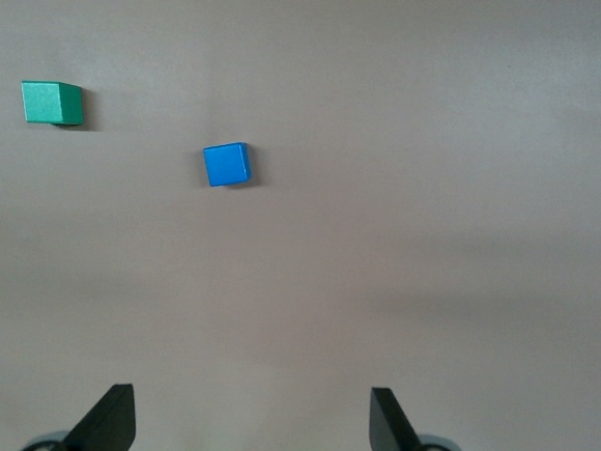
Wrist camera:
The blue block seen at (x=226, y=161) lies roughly 39.4 centimetres from the fingertips.
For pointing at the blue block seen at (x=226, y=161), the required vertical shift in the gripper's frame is up.
